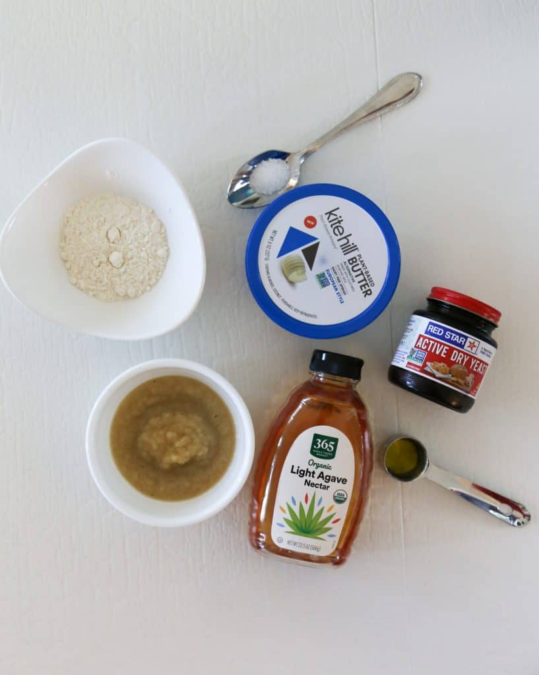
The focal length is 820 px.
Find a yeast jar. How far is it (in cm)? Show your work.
Position in the image: (446, 349)
Endpoints: (426, 397), (470, 297)
Span in the image = √((470 − 426)² + (397 − 297)²) = 109 px
Real span ≈ 8.2 cm
Depth = focal length × real span ÷ span in the image = 820 × 8.2 ÷ 109 = 61.7 cm
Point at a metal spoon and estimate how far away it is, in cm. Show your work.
Position in the image: (295, 159)
Endpoints: (229, 201), (420, 77)
Span in the image = √((420 − 229)² + (201 − 77)²) = 228 px
Real span ≈ 18.3 cm
Depth = focal length × real span ÷ span in the image = 820 × 18.3 ÷ 228 = 65.8 cm
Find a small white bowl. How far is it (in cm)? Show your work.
Position in the image: (129, 492)
Endpoints: (91, 412), (243, 485)
Span in the image = √((243 − 91)² + (485 − 412)²) = 169 px
Real span ≈ 12.4 cm
Depth = focal length × real span ÷ span in the image = 820 × 12.4 ÷ 169 = 60.2 cm
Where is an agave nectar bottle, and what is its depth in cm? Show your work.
Position in the image: (314, 467)
Endpoints: (295, 562), (338, 354)
Span in the image = √((338 − 295)² + (562 − 354)²) = 212 px
Real span ≈ 16.1 cm
Depth = focal length × real span ÷ span in the image = 820 × 16.1 ÷ 212 = 62.3 cm
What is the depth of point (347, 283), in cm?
62.5
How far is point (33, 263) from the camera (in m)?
0.597
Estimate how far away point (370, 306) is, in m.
0.624
